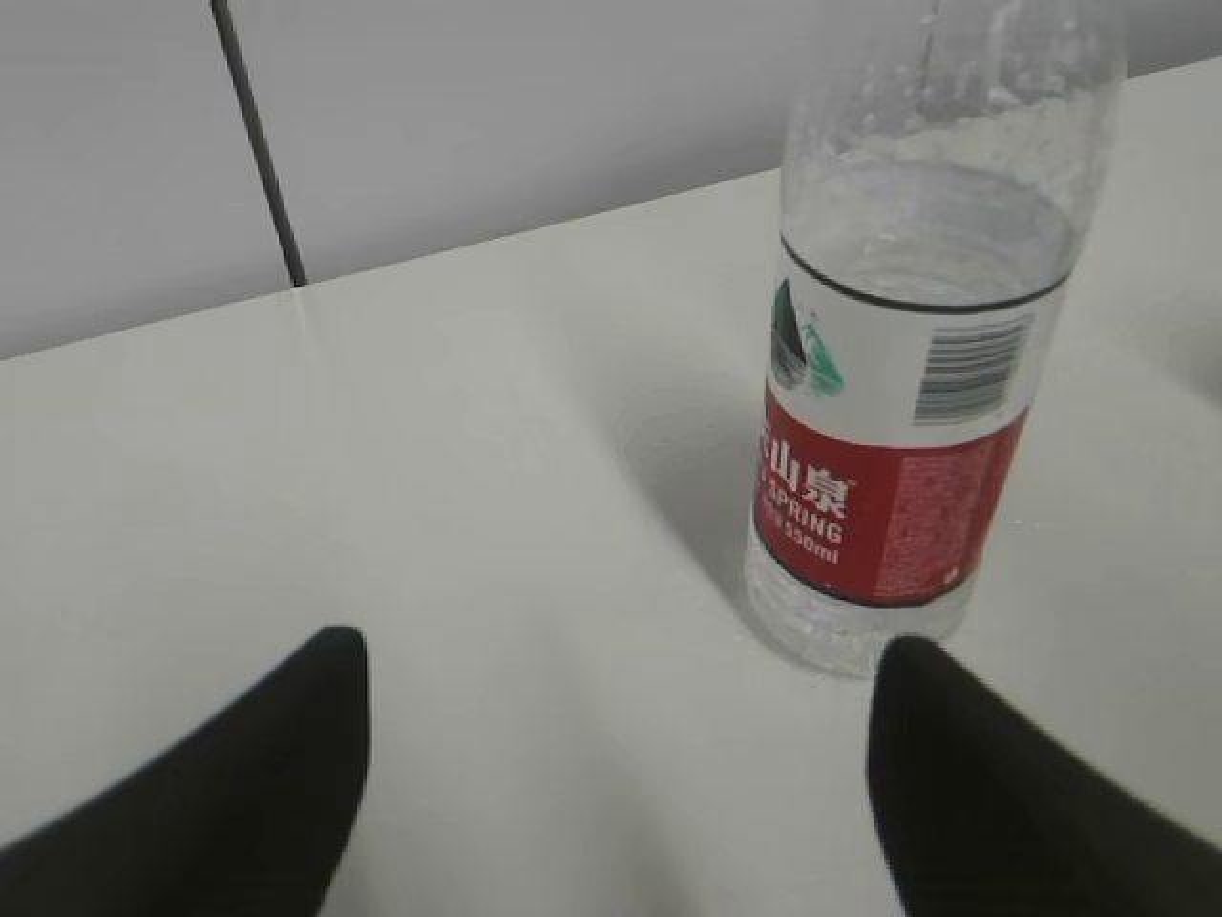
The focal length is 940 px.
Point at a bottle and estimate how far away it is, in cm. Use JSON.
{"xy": [948, 144], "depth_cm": 17.3}
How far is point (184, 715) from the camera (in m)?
0.26
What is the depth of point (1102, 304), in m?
0.39
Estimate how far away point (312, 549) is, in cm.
30.3
